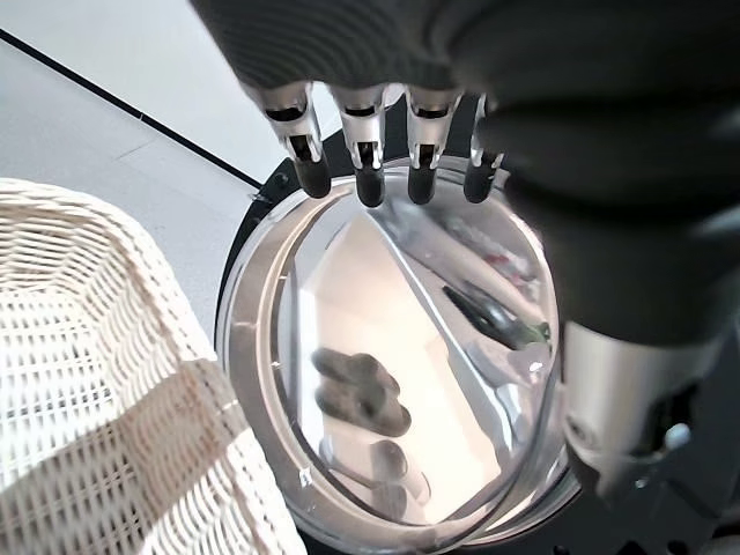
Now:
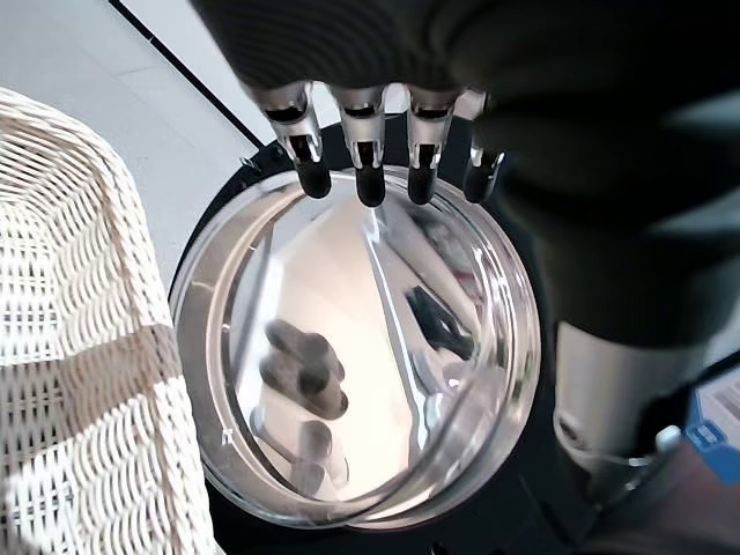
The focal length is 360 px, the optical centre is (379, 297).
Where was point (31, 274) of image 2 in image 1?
[76, 355]
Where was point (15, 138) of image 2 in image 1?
[28, 225]
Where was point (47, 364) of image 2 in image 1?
[112, 441]
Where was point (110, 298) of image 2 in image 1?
[157, 361]
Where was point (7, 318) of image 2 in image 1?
[62, 404]
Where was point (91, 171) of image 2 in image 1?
[110, 240]
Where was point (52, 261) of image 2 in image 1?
[94, 338]
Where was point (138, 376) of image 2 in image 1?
[202, 433]
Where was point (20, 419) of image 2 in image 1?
[97, 503]
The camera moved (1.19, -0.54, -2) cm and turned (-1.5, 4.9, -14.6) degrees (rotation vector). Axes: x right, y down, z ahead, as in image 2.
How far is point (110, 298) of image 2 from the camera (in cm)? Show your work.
In image 1: (157, 361)
Lens distortion: small
Corrected for the turn = (157, 361) rotated by (1.5, -4.9, 14.6) degrees = (104, 290)
Parallax in y = 290 - 298 = -8 px, too small to triangulate
Depth ≈ 22.2 cm
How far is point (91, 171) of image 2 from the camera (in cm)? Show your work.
In image 1: (110, 240)
Lens distortion: small
Corrected for the turn = (110, 240) rotated by (1.5, -4.9, 14.6) degrees = (84, 151)
Parallax in y = 151 - 171 = -20 px
Pixels from centre = 151 - 297 = -146 px
Depth = (focal length · move down - pixels from centre · move ahead) / parallax = (360 · (-0.54) - (-146) · (-2)) / (-20) = (-194.4 - 292) / (-20) = -486.4 / (-20) = 24.3 cm
